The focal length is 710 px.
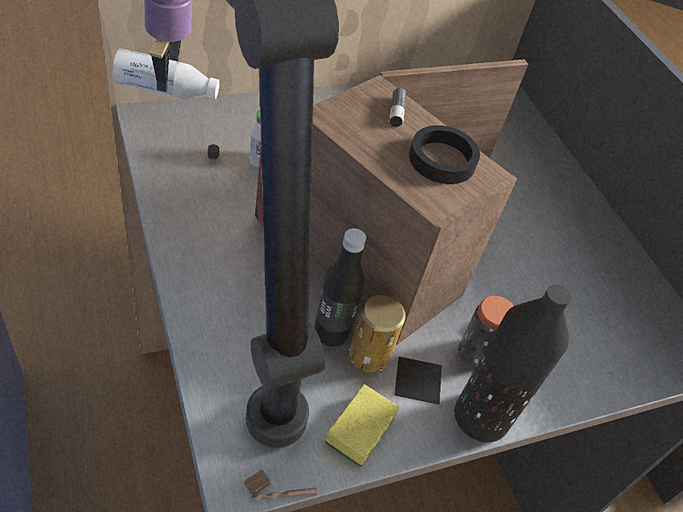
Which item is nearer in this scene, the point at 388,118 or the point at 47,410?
the point at 388,118

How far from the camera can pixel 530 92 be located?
1647 millimetres

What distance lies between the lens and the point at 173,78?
1.09m

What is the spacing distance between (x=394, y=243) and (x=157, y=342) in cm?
128.0

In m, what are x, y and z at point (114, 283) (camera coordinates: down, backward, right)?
(0.089, -2.278, -0.725)

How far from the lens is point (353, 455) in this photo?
3.268 feet

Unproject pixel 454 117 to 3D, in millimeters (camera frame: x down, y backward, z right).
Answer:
(-248, -1270, 202)

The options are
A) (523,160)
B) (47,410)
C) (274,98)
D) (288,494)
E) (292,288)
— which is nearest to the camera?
(274,98)

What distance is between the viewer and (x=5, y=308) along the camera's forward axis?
7.087 feet

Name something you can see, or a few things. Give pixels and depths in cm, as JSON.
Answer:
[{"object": "bottle", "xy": [514, 365], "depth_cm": 91.3}, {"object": "can", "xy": [376, 333], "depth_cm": 102.7}, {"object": "sponge", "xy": [361, 425], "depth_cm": 101.1}, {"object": "tile", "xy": [418, 380], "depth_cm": 111.3}]

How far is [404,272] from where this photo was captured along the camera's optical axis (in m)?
1.04

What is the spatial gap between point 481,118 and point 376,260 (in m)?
0.39

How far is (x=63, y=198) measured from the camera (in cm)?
247.6

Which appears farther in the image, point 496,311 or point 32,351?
point 32,351

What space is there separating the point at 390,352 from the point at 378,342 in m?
0.05

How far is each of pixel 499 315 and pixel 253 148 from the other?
0.57 m

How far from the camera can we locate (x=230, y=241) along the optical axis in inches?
48.87

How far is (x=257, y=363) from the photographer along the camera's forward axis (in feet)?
2.96
